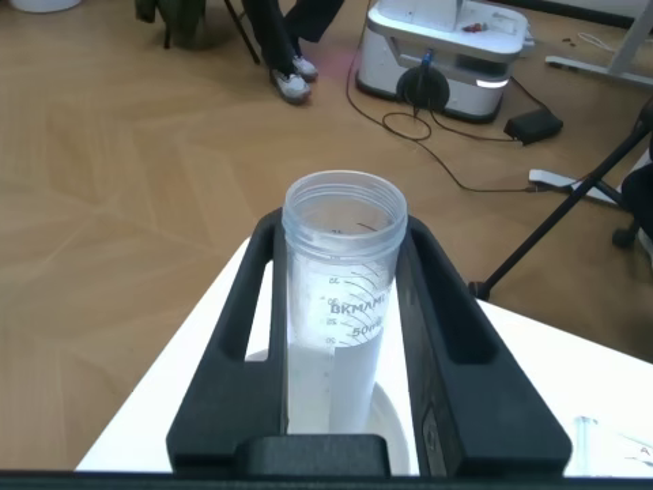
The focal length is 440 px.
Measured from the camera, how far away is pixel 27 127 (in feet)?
4.818

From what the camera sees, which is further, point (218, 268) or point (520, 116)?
point (520, 116)

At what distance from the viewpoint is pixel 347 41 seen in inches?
82.92

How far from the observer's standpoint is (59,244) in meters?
1.153

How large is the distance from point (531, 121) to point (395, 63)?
0.563 m

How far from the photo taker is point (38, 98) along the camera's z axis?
1585mm

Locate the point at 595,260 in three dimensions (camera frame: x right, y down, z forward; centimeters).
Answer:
(78.7, 4.6, 133.4)

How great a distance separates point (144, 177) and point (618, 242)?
58.20 inches

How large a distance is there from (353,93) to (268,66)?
0.357m

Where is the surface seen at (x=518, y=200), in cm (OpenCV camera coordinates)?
(62.7, -14.5, 147.4)

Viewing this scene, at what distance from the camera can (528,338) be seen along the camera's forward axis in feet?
0.919

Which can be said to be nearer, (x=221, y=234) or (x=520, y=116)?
(x=221, y=234)

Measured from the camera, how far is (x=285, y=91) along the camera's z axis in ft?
5.551

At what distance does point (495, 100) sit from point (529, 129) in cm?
16.9

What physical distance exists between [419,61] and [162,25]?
1.259 m

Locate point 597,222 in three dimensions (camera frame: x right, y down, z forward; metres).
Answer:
(0.863, -0.072, 1.448)

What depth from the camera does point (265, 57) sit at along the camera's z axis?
5.536 feet

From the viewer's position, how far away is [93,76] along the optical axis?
5.603ft

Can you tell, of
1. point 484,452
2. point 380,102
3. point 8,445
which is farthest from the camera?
point 380,102

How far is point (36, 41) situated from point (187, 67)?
0.715 meters

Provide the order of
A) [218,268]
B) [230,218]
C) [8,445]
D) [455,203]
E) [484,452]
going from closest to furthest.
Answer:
[484,452]
[8,445]
[218,268]
[230,218]
[455,203]

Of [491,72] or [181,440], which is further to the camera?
[491,72]

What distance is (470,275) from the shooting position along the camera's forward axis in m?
1.244
